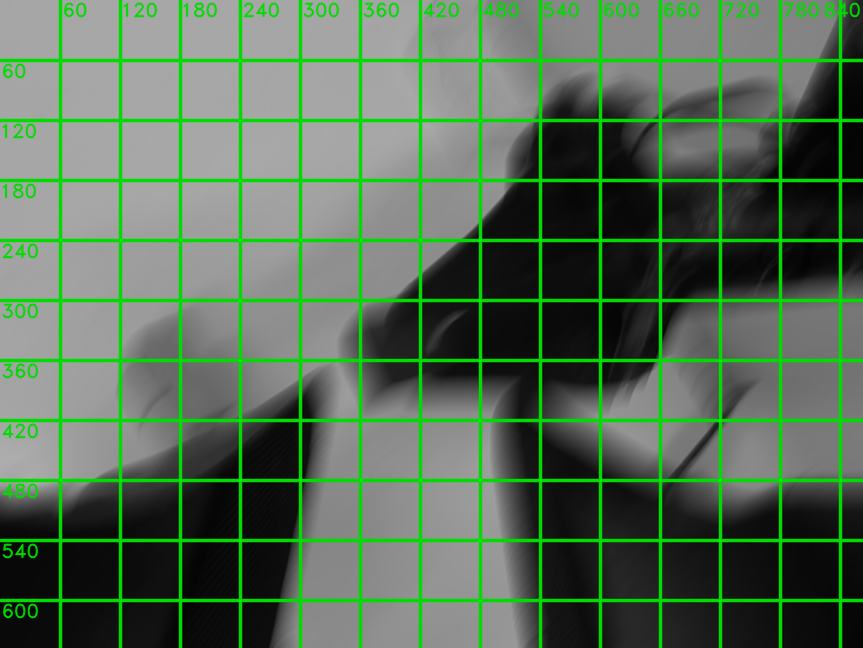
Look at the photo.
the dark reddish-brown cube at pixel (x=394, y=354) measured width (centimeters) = 2.9
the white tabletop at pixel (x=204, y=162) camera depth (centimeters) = 42.7
